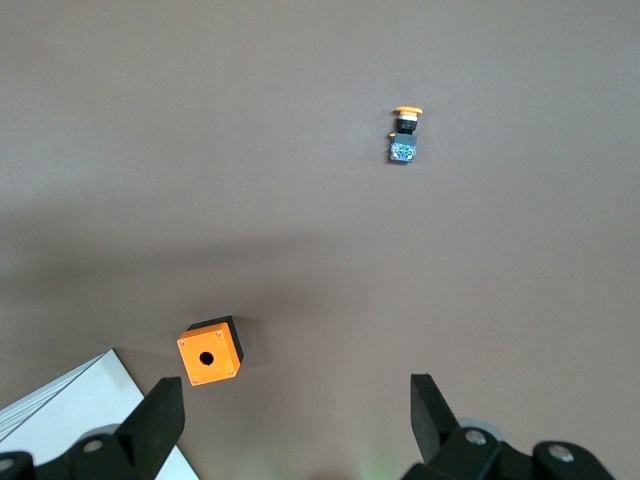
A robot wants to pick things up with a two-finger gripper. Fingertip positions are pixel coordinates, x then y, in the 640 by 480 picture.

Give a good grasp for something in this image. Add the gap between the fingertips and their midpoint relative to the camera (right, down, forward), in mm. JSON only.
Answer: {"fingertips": [[385, 132], [420, 138]], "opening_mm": 53, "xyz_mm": [121, -158, 576]}

